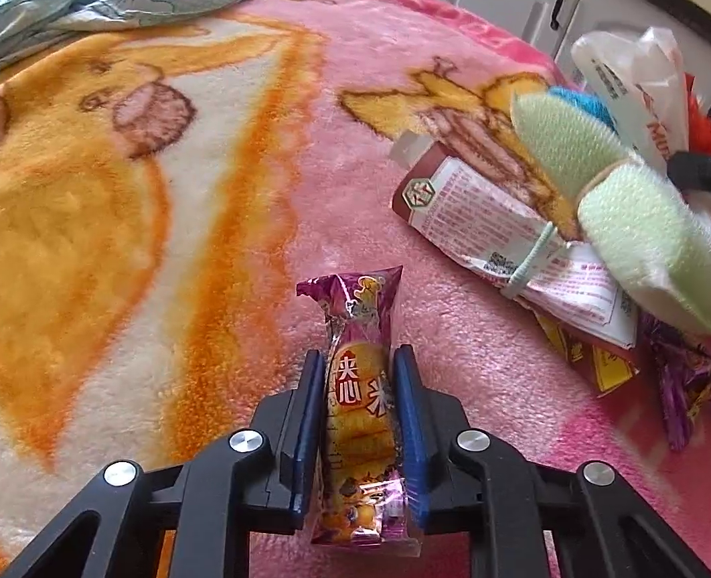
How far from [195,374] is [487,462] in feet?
0.294

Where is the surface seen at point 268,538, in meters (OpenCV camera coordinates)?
(-0.023, 0.068, 0.096)

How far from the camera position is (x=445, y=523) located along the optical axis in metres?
0.066

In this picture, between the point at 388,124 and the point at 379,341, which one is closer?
the point at 379,341

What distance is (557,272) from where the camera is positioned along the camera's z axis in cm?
14.4

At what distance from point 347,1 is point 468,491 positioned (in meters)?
0.474

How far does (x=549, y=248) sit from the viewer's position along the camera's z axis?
146mm

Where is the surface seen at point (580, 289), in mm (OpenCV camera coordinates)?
(82, 1, 135)

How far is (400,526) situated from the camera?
80 mm

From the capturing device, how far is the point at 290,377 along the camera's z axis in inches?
4.96

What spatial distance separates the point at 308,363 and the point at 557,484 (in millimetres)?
69

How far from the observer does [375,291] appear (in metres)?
0.119

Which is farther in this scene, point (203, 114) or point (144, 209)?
point (203, 114)

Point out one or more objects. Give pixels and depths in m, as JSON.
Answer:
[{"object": "light blue cloth", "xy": [74, 7], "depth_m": 0.258}, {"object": "pink blanket", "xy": [86, 175], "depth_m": 0.160}]

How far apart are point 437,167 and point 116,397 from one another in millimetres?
149

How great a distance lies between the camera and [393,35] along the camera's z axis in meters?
0.323

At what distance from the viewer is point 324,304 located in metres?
0.121

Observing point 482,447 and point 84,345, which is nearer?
point 482,447
